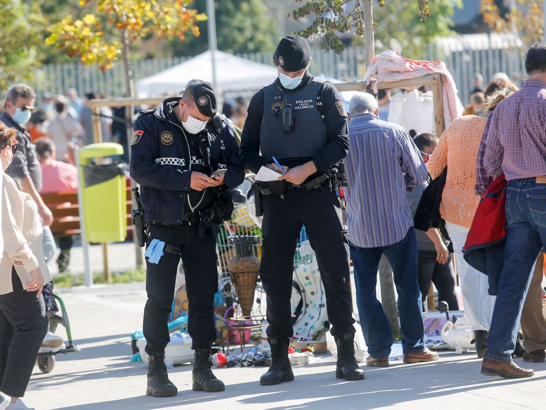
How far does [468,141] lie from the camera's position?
1245cm

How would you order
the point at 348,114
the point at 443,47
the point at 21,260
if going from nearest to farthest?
the point at 21,260, the point at 348,114, the point at 443,47

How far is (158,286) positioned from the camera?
11.4 metres

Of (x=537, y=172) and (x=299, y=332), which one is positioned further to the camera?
(x=299, y=332)

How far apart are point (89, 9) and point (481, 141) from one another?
60.0m

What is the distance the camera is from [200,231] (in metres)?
11.5

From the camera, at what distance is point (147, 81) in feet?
123

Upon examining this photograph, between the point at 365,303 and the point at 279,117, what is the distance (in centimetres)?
175

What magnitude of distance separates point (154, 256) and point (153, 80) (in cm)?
2582

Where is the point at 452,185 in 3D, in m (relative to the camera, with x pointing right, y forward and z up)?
(1.31, 12.69, 0.14)

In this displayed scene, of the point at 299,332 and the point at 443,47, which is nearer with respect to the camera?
the point at 299,332

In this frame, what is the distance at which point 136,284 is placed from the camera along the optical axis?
72.7 feet

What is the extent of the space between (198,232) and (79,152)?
9.70 m

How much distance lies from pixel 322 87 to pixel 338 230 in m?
0.97

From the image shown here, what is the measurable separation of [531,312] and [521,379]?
1329 millimetres

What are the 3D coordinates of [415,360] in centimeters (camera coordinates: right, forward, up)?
(104, 1263, -113)

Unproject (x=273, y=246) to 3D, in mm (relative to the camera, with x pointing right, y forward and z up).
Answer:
(0, 11617, -278)

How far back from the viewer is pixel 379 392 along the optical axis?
1082 cm

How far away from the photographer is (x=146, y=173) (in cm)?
1122

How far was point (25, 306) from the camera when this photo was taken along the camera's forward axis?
10877mm

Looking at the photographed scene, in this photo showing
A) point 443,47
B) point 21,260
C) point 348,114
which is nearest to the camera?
point 21,260

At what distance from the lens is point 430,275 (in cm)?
1464
